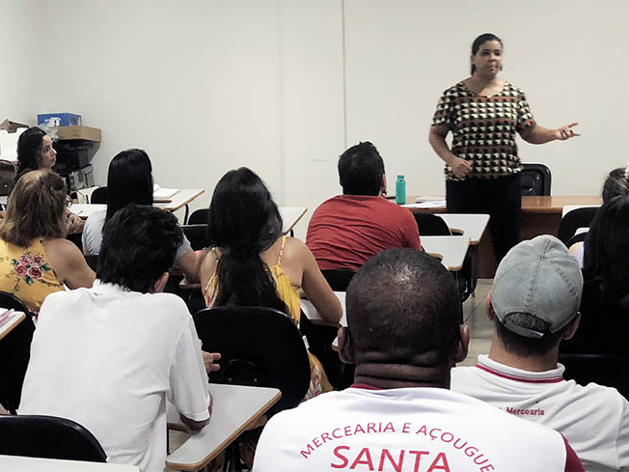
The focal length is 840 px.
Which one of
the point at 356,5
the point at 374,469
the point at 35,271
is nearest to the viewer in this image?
the point at 374,469

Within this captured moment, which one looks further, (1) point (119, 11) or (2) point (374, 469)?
(1) point (119, 11)

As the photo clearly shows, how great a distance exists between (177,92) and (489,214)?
12.9ft

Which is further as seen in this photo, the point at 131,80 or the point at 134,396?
the point at 131,80

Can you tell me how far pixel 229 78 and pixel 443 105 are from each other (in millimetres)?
3289

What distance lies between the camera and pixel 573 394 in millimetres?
1609

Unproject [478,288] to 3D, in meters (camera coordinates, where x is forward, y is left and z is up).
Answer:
(6.31, -1.22, -0.39)

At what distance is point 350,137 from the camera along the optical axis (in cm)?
764

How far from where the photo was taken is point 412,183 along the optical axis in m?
7.54

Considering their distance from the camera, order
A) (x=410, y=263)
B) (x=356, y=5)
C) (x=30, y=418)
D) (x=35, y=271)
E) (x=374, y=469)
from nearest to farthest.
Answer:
(x=374, y=469) → (x=410, y=263) → (x=30, y=418) → (x=35, y=271) → (x=356, y=5)

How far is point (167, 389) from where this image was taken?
2.11 metres

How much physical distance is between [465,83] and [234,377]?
2.91 m

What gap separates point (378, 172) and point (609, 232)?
4.31ft

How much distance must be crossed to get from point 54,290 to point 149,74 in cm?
500

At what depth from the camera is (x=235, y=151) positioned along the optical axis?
791 cm

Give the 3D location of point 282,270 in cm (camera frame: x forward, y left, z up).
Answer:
(287, 11, -12)

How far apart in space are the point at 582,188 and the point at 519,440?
6.42 m

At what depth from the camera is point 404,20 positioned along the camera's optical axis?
24.2 feet

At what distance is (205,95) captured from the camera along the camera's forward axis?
790cm

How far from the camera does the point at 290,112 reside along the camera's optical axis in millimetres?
7716

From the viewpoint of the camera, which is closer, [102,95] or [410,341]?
[410,341]

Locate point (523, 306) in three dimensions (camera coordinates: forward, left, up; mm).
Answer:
(1693, -418, -141)

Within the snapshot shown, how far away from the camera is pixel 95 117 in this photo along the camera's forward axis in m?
8.11
